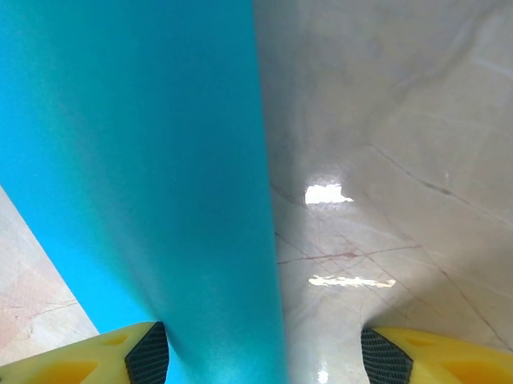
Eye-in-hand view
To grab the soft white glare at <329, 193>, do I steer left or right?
right
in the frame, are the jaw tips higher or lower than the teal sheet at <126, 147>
lower
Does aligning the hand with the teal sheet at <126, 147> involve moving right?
no
